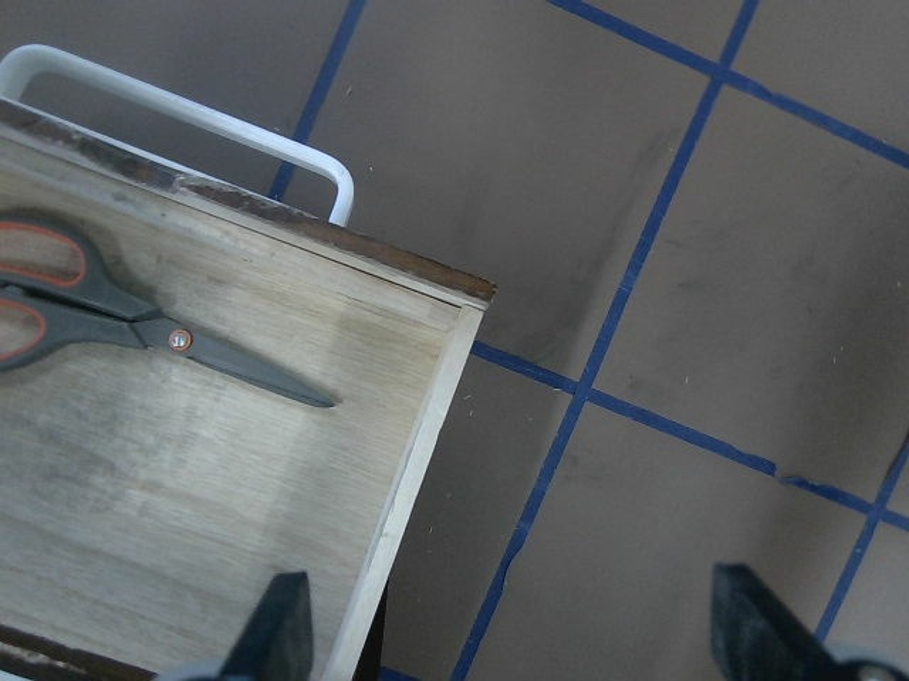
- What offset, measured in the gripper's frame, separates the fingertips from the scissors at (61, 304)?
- 8.0 inches left / 2.4 inches up / 6.3 inches forward.
